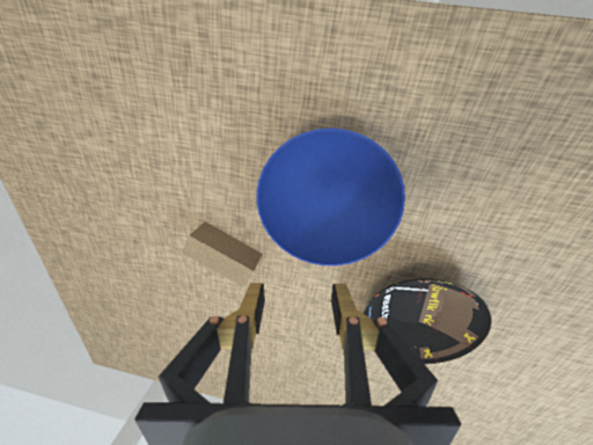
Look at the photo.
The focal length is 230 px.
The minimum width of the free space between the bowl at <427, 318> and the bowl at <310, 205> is 6 centimeters.
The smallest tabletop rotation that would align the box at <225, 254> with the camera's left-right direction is 30 degrees.
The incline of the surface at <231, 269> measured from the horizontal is 0 degrees.
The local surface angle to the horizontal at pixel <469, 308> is 45 degrees.
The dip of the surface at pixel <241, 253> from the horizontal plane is 90 degrees.
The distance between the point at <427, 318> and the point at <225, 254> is 36 centimeters.
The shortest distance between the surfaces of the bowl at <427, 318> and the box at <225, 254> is 18 centimeters.
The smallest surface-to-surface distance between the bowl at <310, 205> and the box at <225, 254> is 7 centimeters.
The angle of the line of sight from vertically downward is 29 degrees.
